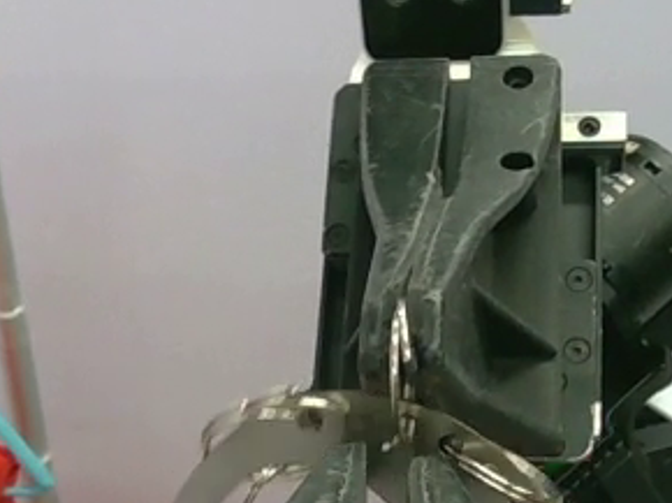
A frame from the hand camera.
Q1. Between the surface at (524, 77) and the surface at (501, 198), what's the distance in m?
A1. around 0.054 m

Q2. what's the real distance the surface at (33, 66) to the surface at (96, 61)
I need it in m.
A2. around 0.059 m

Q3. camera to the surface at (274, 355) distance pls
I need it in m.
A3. around 0.821 m

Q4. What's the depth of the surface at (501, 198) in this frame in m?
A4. around 0.191 m

